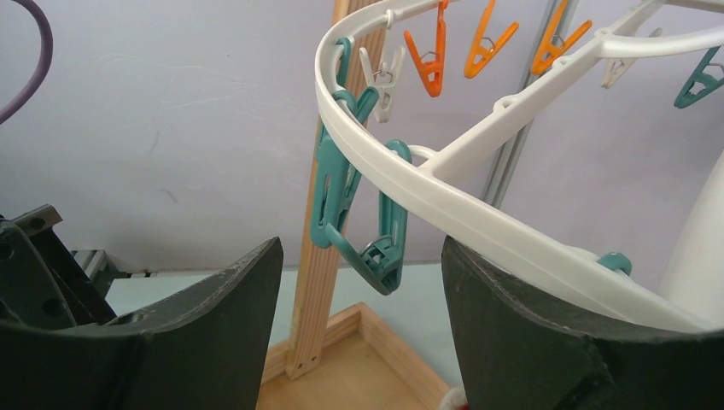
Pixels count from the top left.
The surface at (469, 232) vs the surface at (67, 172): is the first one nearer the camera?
Yep.

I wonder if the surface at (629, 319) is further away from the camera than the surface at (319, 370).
Nope.

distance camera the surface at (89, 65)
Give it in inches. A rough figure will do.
19 in.

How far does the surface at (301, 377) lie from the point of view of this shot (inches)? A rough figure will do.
19 in.

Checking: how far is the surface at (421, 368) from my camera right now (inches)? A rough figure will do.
19 in.

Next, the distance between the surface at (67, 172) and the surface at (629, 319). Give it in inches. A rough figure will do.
28 in.

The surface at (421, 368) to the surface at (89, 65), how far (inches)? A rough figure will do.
24 in.

